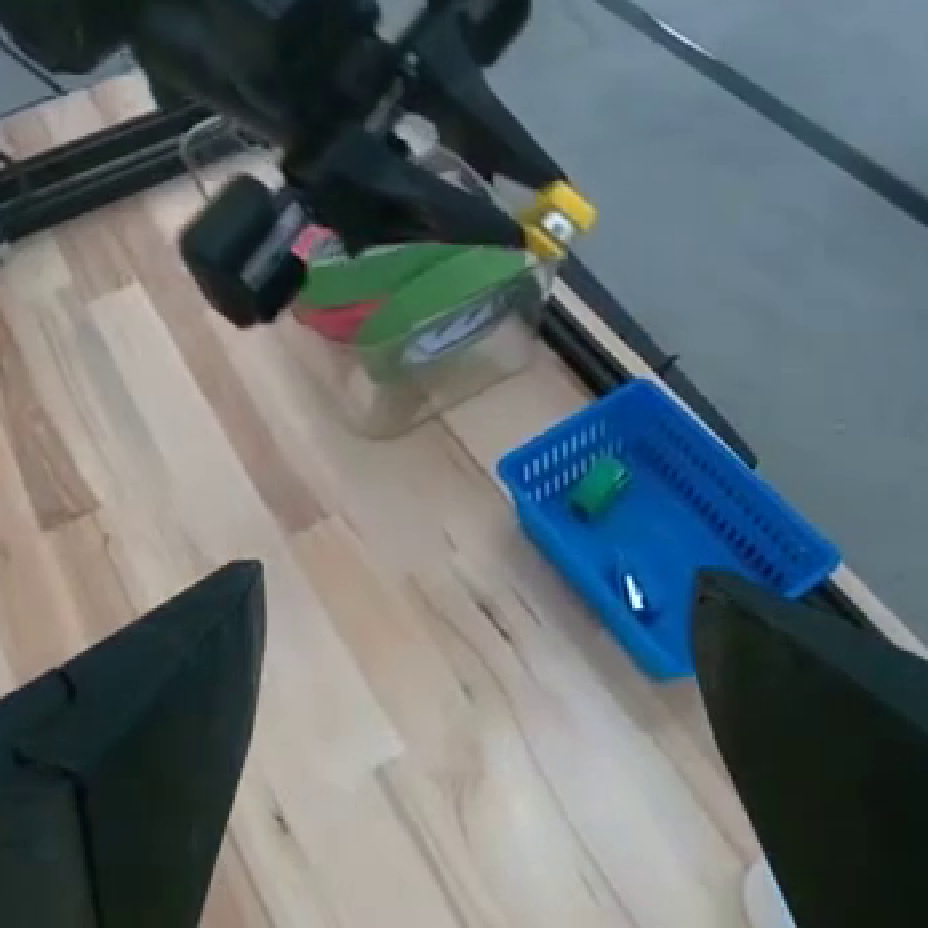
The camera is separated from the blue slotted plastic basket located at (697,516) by 20 inches.
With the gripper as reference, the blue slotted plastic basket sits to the right.
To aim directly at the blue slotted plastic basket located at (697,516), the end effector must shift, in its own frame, down.
